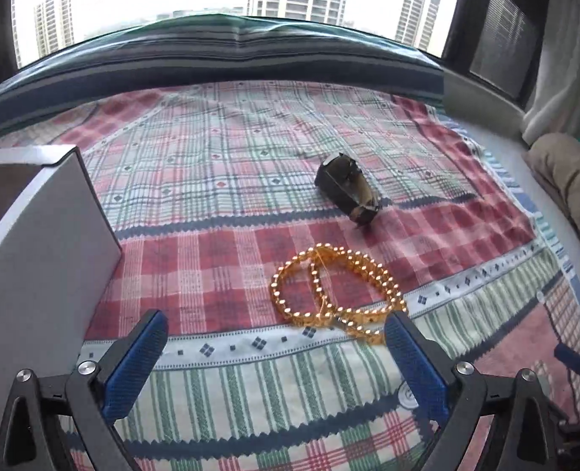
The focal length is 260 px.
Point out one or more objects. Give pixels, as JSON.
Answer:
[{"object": "white open box", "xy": [23, 228]}, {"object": "beige cushion", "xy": [571, 186]}, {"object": "dark bracelet", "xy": [348, 194]}, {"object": "gold bead necklace", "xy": [337, 292]}]

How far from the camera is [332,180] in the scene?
22.3cm

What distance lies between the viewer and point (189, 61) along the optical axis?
0.36 m

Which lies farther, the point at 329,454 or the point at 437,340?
the point at 437,340

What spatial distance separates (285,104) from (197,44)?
0.20 metres

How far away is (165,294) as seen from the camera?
161mm

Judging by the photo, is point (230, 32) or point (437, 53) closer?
point (230, 32)

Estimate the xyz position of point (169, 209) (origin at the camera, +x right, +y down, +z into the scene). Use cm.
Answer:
(-10.5, -2.3, 21.0)

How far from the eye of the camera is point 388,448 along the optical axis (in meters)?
0.11

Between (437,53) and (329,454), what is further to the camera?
(437,53)

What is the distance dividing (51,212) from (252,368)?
145 millimetres

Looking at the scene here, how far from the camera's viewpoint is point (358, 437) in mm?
117

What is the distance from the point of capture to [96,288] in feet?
0.47

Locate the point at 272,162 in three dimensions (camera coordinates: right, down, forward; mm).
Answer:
(-18, -77, 271)

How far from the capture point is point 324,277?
190 mm

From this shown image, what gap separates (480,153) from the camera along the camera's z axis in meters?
0.40

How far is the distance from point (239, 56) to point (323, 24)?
9.96 inches

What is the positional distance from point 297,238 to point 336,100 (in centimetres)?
33.1
